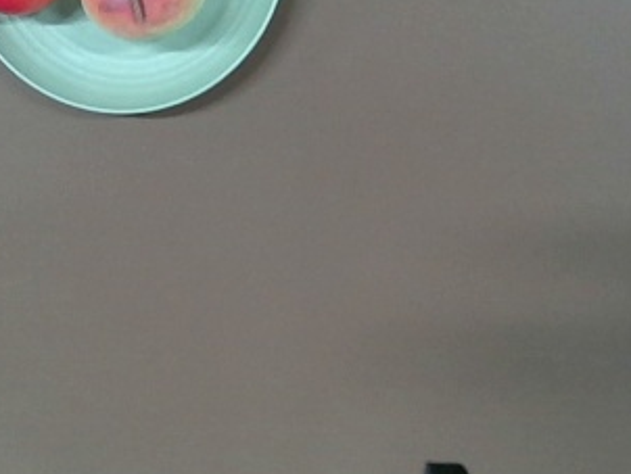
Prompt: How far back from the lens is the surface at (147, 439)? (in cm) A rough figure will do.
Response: 63

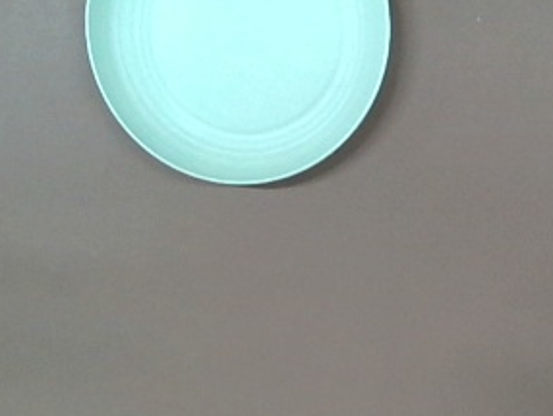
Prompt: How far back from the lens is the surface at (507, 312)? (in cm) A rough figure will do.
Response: 57

